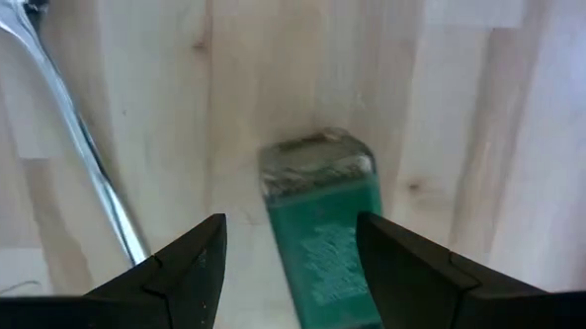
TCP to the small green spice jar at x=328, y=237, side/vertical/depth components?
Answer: right by 0.5 in, down by 0.3 in, forward by 0.4 in
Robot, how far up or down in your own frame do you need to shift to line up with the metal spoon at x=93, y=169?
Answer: up by 0.2 in
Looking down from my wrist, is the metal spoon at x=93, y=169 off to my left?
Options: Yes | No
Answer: Yes
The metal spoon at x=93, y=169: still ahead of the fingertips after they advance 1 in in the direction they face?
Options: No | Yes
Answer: Yes
